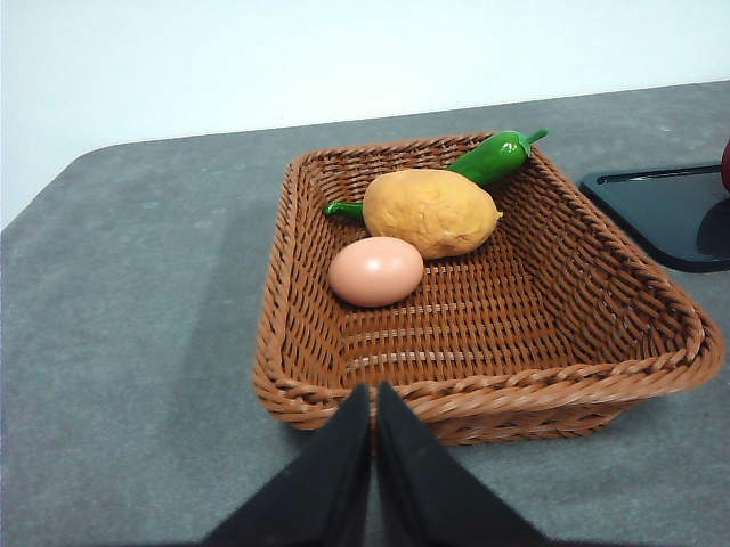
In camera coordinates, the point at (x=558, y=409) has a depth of 22.3 centimeters.
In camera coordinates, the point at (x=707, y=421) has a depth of 25.5 centimeters.
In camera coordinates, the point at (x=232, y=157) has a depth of 61.1 centimeters.
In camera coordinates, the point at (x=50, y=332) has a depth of 34.6 centimeters.
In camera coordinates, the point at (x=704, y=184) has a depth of 46.8 centimeters.
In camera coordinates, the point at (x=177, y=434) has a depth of 26.8 centimeters.
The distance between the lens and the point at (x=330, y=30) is 63.5 centimeters.
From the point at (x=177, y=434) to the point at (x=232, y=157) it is 41.3 centimeters.
